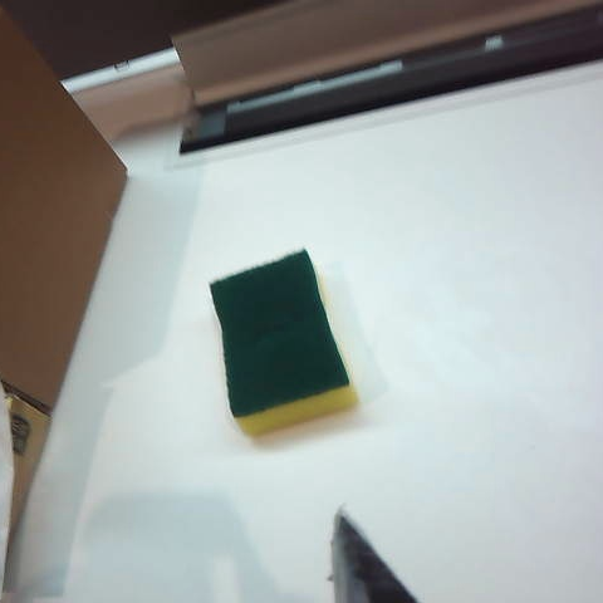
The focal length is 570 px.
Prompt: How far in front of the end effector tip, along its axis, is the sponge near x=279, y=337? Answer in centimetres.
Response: 22 cm more.

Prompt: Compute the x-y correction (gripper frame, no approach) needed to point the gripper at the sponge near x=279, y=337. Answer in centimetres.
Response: It's 4 cm to the right and 12 cm down.

